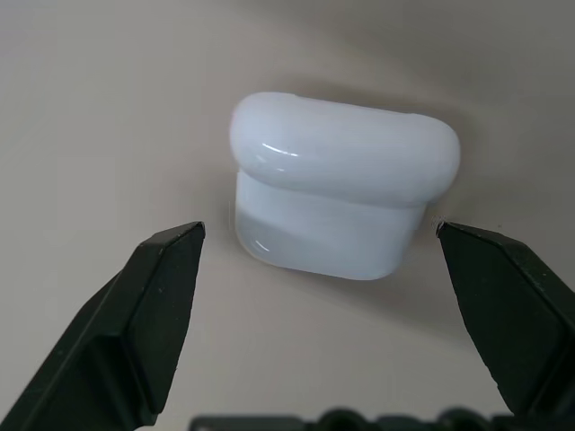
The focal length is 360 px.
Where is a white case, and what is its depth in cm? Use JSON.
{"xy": [342, 197], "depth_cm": 8.4}
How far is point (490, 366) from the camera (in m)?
0.076
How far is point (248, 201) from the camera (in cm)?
9.4
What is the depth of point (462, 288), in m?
0.086
